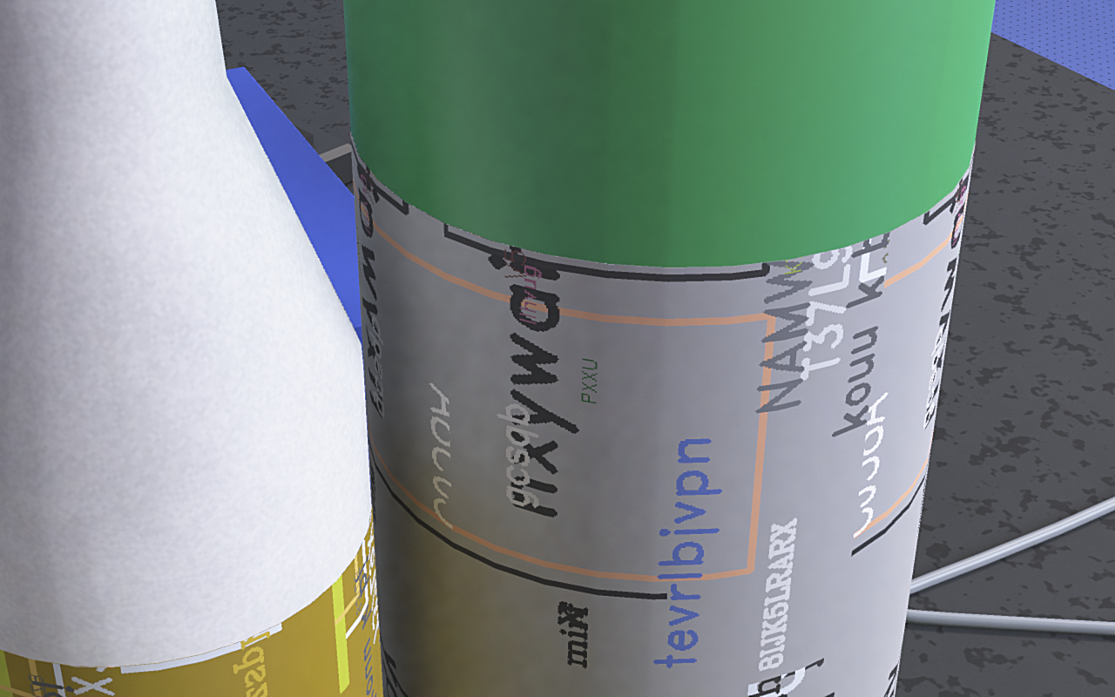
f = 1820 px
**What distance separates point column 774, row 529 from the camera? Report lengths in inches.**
Around 9.8 in

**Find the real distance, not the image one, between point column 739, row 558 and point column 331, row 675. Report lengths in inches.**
Around 2.2 in

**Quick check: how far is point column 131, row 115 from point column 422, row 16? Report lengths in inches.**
Around 1.5 in

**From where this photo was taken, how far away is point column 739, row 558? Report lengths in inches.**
Around 9.8 in

